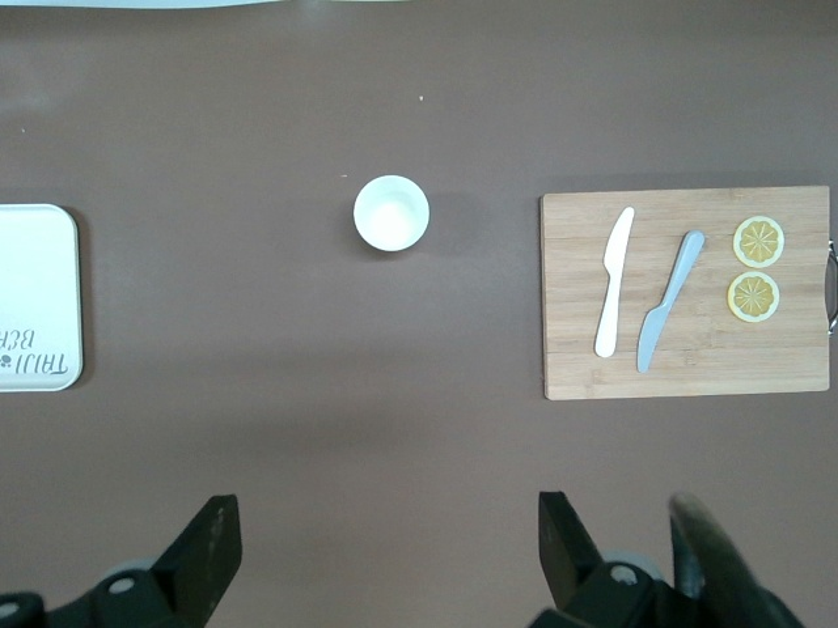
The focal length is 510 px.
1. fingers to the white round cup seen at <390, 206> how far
16.5 inches.
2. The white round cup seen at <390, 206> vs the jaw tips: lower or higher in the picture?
Higher.
